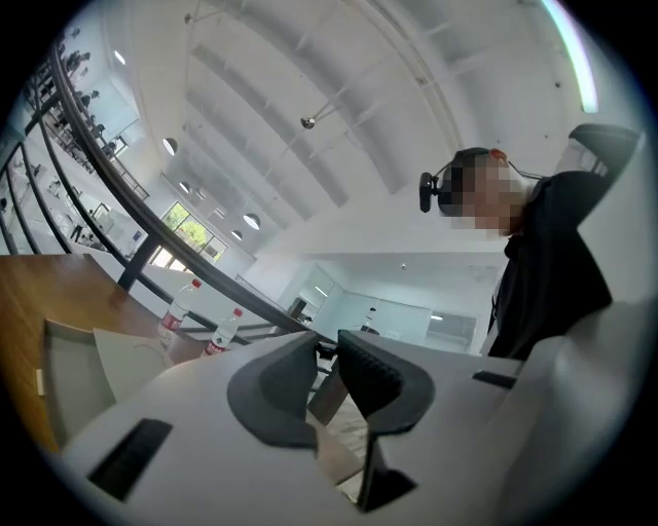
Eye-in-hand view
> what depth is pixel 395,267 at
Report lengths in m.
3.774 m
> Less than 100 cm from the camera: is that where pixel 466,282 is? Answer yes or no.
no
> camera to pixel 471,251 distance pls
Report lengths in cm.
126.2 cm
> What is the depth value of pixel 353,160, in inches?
108.1 in
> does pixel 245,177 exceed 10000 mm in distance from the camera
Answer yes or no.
no
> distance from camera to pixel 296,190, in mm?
4083 mm
